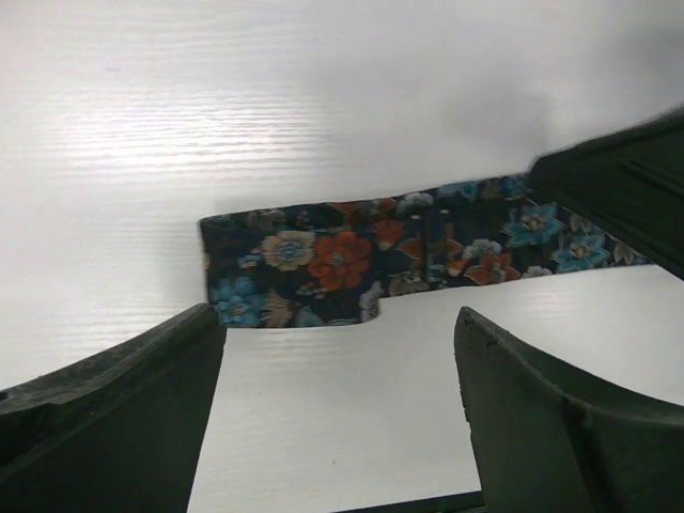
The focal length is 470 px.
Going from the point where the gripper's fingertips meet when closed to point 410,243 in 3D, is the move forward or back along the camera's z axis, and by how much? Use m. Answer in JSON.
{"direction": "forward", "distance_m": 0.125}

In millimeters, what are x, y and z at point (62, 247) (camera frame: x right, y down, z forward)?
(-152, -5, 253)

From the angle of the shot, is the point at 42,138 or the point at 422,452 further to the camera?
the point at 422,452

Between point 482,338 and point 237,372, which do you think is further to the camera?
point 237,372

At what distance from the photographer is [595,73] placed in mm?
293

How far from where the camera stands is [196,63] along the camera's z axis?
0.25 metres

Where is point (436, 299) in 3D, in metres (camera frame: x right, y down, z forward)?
(0.061, 0.028, 0.296)

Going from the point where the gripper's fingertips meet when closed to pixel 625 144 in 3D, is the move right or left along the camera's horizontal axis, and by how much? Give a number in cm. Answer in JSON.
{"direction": "right", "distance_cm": 10.3}

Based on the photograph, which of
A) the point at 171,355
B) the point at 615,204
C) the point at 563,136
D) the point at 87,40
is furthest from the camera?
the point at 563,136

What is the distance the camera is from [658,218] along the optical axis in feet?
0.53

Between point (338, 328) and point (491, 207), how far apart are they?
0.12 m

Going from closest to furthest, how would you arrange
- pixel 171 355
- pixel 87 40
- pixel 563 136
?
pixel 171 355, pixel 87 40, pixel 563 136

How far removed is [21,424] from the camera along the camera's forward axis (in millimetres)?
61

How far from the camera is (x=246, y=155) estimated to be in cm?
26.4

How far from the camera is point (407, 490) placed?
31.2 centimetres

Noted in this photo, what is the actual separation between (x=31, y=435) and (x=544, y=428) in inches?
3.04

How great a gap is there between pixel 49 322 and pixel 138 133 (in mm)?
116

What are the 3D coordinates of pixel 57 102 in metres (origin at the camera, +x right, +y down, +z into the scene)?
(-0.148, -0.080, 0.243)

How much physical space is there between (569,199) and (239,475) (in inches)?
9.75

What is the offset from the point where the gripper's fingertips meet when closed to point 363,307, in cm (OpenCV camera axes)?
(1.3, 0.7, 8.5)

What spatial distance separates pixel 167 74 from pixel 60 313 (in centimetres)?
14.4

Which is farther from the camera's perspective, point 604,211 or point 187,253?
point 187,253

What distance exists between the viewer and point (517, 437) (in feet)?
0.29

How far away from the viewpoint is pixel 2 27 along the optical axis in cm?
23.4

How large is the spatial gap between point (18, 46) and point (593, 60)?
32.9 centimetres

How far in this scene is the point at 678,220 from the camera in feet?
0.51

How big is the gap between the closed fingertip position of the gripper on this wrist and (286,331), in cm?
13.9
